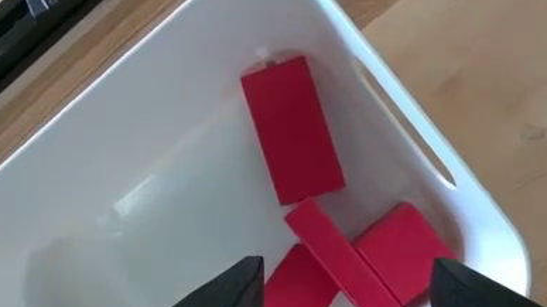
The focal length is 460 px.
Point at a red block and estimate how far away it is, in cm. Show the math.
Location: (279, 89)
Edges: (260, 141), (324, 121)
Size in pixels = √((324 - 260)² + (141 - 121)²) = 67 px
Physical size ≈ 2.9 cm
Depth = focal length · physical size / size in pixels = 460 · 2.9 / 67 = 19.9 cm
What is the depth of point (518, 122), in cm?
21.1
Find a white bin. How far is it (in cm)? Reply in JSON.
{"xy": [126, 205], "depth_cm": 22.8}
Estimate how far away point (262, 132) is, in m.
0.204
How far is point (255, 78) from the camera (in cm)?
20.3
